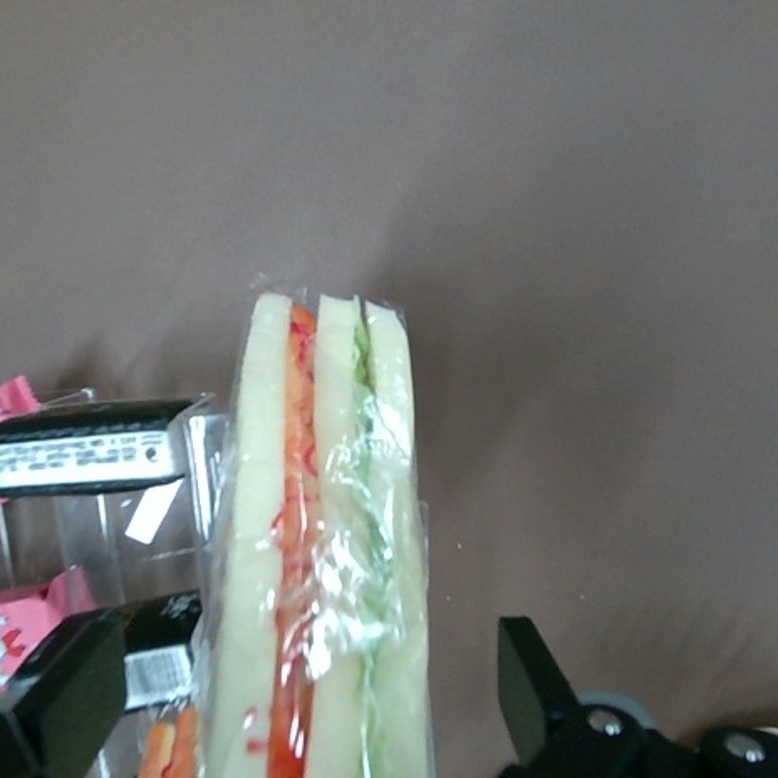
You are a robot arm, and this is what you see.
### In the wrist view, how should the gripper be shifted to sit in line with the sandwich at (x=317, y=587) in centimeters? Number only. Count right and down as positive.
(0.0, -1.0)

